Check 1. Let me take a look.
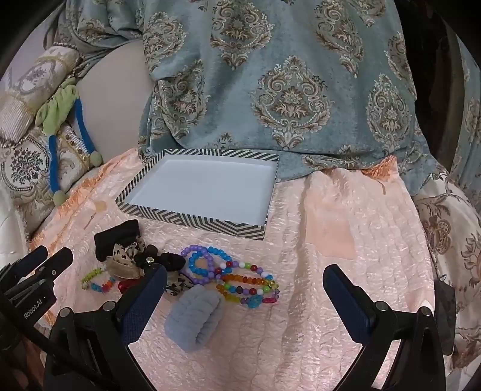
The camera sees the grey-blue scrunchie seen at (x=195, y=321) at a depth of 7 inches.
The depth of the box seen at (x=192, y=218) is 12 inches.
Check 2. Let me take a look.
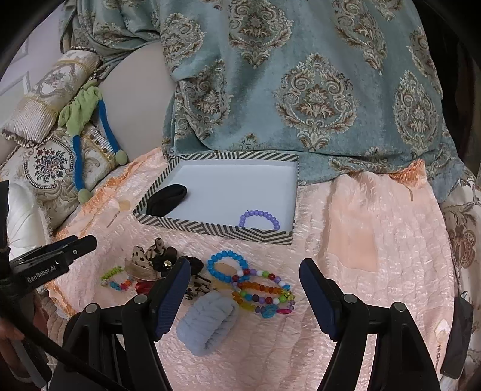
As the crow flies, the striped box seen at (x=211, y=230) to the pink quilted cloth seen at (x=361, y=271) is 10 inches.
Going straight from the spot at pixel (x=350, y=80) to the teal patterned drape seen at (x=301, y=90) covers 5 inches.
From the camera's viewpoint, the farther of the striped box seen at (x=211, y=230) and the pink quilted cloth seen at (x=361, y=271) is the striped box.
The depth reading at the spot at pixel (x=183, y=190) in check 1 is 16 inches.
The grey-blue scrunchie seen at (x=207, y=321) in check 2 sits 7 inches from the camera.
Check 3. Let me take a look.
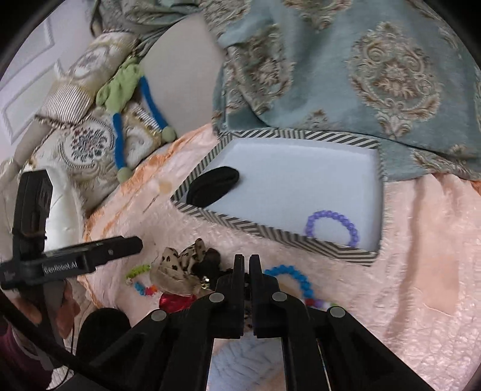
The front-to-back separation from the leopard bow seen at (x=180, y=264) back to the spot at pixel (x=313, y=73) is 4 inches.
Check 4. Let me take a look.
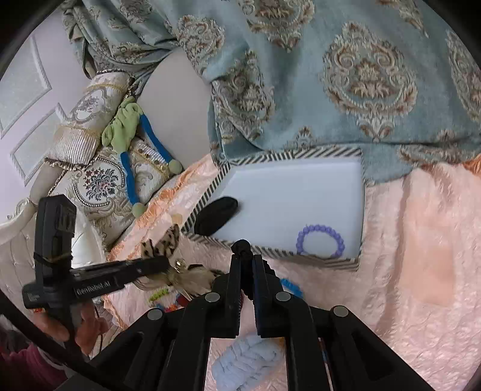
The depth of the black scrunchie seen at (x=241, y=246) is 5 inches.
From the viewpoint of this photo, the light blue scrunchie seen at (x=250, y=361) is 5 inches away.
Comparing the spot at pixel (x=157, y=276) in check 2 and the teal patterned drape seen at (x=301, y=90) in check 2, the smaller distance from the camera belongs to the spot at pixel (x=157, y=276) in check 2.
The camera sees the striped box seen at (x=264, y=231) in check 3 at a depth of 9 inches.
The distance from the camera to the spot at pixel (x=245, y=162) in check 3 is 15 inches.
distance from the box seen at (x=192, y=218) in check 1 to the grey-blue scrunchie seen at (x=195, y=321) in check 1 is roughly 7 inches
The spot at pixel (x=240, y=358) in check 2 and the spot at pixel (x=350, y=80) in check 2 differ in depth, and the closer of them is the spot at pixel (x=240, y=358) in check 2.
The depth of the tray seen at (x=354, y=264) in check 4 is 7 inches.
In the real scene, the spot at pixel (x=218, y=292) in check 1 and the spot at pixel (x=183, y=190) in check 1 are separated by 10 inches, point to point.
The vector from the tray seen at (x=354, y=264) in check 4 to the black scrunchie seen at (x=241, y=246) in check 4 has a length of 6 inches.
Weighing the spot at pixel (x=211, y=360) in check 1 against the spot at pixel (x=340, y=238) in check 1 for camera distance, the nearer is the spot at pixel (x=211, y=360) in check 1.
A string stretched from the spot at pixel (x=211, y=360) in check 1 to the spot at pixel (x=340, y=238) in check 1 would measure 11 inches.
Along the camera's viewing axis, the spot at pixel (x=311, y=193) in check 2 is 14 inches out.
